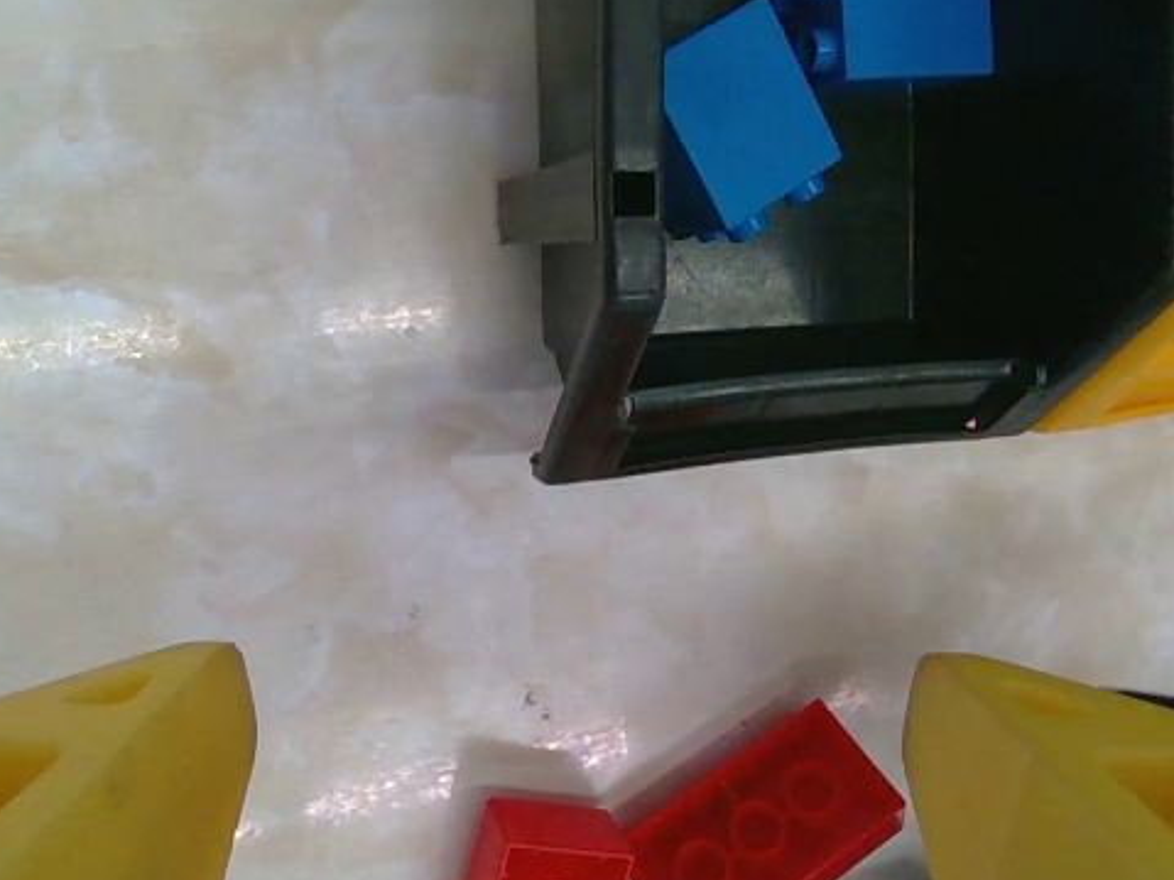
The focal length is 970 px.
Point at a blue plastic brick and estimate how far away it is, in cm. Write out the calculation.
Location: (753, 143)
Edge pixels: (683, 43), (766, 213)
Span in pixels = √((766 − 683)² + (213 − 43)²) = 189 px
Physical span ≈ 3.9 cm
Distance from the camera = focal length × physical span / span in pixels = 970 × 3.9 / 189 = 20.0 cm
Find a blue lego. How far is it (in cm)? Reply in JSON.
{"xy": [878, 6], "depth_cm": 20.6}
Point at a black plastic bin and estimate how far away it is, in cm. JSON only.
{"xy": [1006, 226], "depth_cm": 22.0}
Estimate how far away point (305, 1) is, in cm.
20.4
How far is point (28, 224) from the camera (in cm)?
19.2
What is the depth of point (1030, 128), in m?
0.21
